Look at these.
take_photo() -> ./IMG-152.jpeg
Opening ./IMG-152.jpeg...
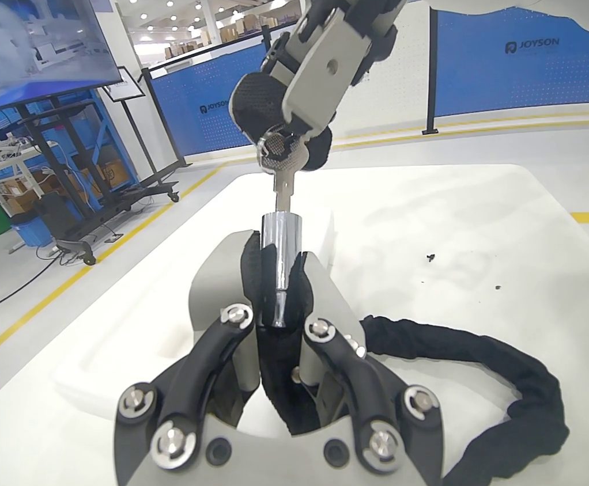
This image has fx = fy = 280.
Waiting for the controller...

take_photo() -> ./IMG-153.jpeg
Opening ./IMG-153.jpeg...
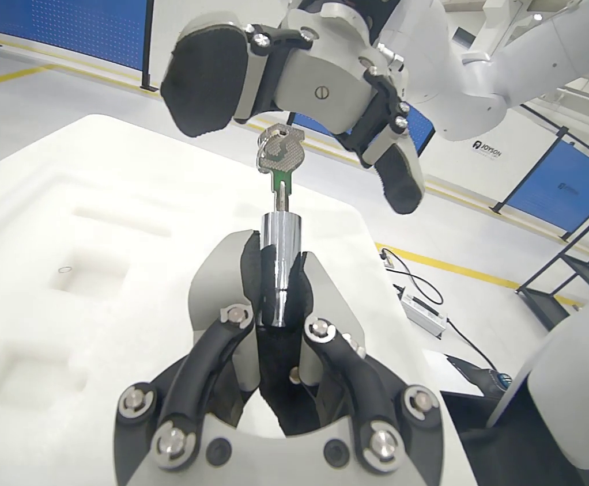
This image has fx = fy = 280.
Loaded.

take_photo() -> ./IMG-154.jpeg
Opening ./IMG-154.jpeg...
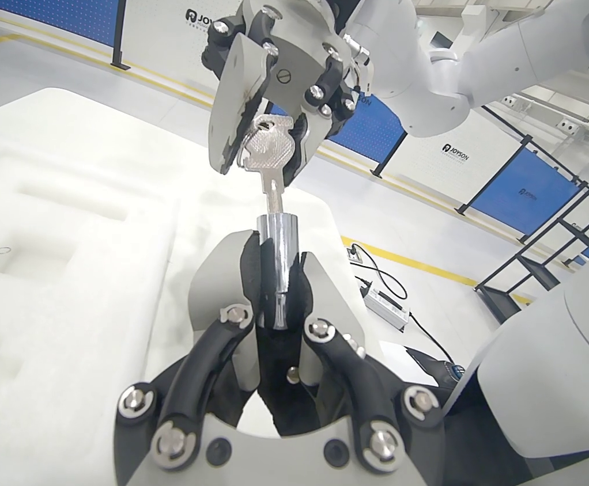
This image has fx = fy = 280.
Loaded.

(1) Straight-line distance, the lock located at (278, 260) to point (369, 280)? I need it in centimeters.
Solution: 155.8 centimeters.
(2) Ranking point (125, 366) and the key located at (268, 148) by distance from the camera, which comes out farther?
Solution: Point (125, 366).
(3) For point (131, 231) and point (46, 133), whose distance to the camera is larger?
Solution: Point (46, 133).
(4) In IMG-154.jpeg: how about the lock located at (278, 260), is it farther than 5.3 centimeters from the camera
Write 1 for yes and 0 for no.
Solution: 1
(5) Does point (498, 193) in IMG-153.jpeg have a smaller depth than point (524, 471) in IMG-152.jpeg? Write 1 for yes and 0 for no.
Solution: 0
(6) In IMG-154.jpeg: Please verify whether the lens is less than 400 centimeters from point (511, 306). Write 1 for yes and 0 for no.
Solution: 1
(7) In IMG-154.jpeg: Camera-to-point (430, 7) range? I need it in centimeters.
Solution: 457.7 centimeters.
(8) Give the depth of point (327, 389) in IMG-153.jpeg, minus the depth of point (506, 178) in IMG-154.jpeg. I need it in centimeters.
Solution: -340.5 centimeters.
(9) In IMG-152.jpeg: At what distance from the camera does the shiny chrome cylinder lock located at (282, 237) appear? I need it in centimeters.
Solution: 12.3 centimeters.
